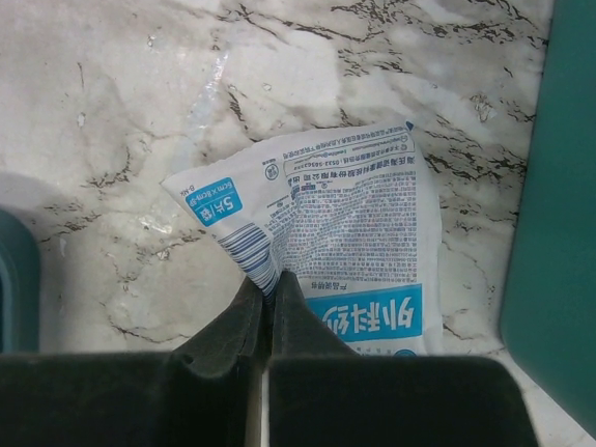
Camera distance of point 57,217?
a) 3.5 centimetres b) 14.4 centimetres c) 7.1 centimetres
b
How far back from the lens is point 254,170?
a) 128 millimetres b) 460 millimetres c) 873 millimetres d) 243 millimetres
a
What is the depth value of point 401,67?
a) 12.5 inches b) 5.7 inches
b
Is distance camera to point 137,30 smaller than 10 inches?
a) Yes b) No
a
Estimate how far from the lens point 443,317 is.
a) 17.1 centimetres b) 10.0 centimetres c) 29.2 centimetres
a
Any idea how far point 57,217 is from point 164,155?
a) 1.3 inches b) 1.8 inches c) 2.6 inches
b
